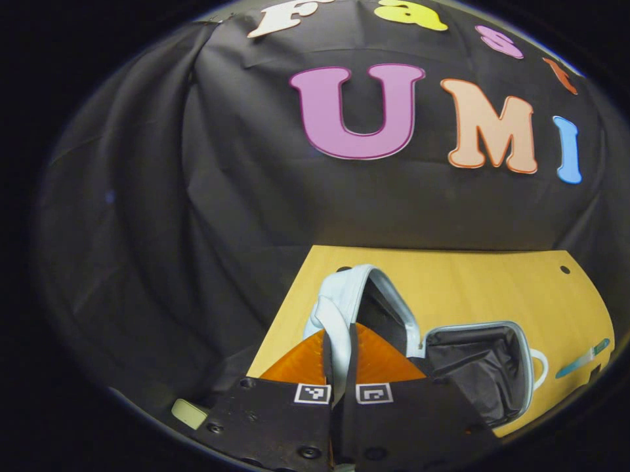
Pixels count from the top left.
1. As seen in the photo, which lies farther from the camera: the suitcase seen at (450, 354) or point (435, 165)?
Point (435, 165).
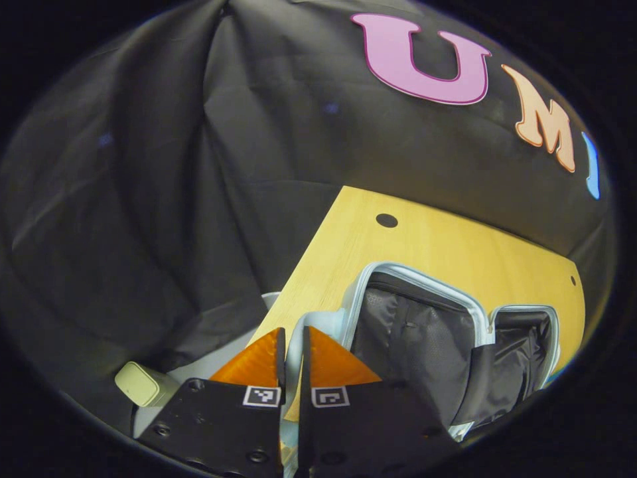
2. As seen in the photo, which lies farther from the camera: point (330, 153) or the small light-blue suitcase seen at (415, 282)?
Point (330, 153).
